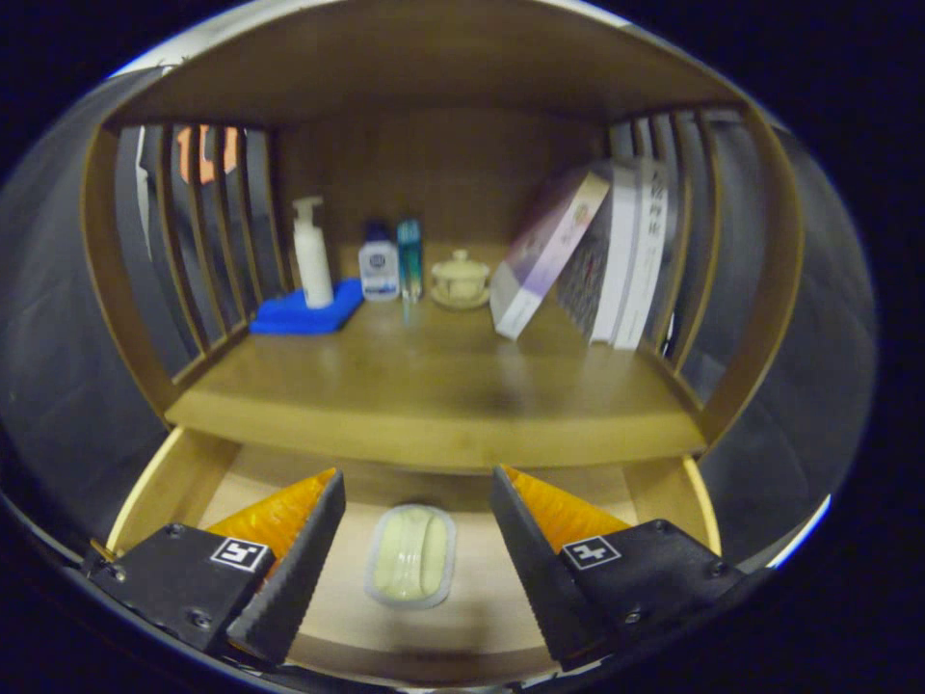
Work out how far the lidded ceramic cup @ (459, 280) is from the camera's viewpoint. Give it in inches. I'd estimate 16.2 in.
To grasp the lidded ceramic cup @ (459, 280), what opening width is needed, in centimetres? Approximately 8.0 cm.
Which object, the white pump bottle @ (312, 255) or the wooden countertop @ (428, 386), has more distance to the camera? The white pump bottle is further away.
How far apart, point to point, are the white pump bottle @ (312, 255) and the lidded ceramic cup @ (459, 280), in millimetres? Roughly 215 mm.
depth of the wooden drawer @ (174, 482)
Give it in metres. Depth: 0.231 m.
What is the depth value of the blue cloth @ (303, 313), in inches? Estimated at 16.0 in.
